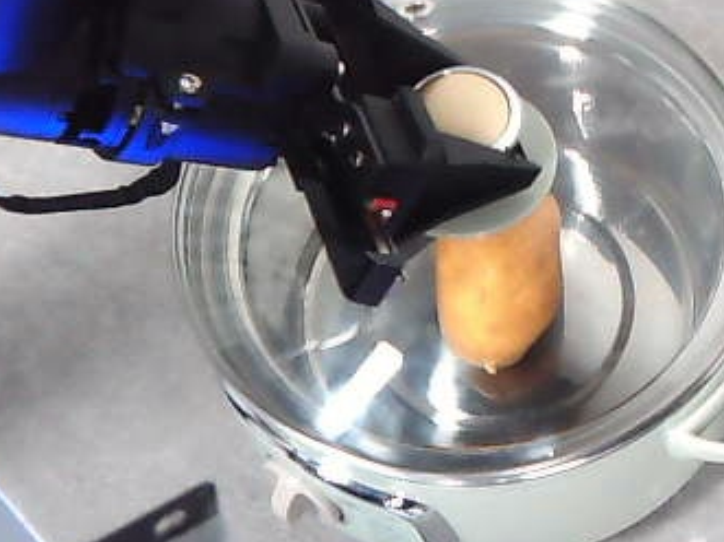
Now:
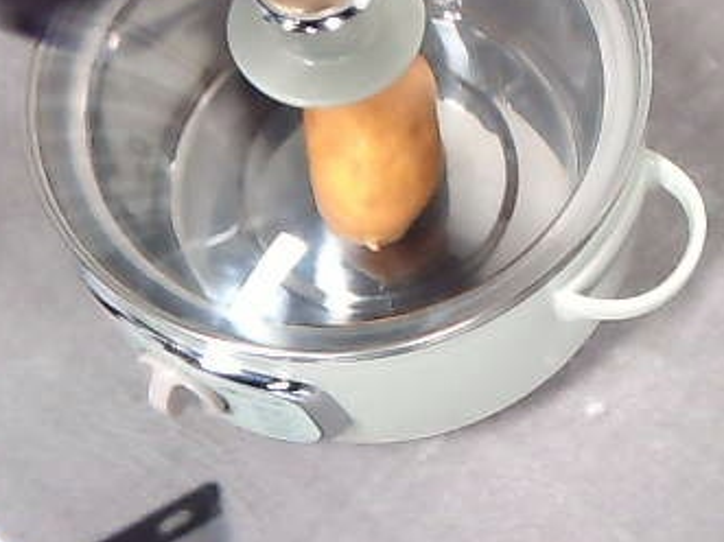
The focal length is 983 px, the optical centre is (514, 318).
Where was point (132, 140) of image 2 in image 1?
[272, 252]
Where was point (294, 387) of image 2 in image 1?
[407, 505]
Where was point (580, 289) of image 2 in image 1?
[694, 429]
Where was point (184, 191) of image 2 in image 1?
[316, 302]
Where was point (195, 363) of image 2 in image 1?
[315, 473]
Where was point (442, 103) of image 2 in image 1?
[565, 234]
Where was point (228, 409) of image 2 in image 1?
[343, 520]
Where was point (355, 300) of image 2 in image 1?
[464, 417]
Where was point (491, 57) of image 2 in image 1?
[615, 194]
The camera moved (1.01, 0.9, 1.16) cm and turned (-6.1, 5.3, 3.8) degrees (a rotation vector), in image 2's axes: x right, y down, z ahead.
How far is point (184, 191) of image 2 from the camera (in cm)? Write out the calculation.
Match in image 1: (316, 302)
Lens distortion: small
Without the rotation = (316, 302) rotated by (6.1, -5.3, -3.8) degrees = (213, 212)
Parallax in x = 213 - 184 = 29 px
Pixels from centre = 213 - 514 = -301 px
Depth = (focal length * move right - pixels from centre * move ahead) / parallax = (983 * 1.01 - (-301) * 1.16) / 29 = (992.83 - (-349.16)) / 29 = 1341.99 / 29 = 46.3 cm
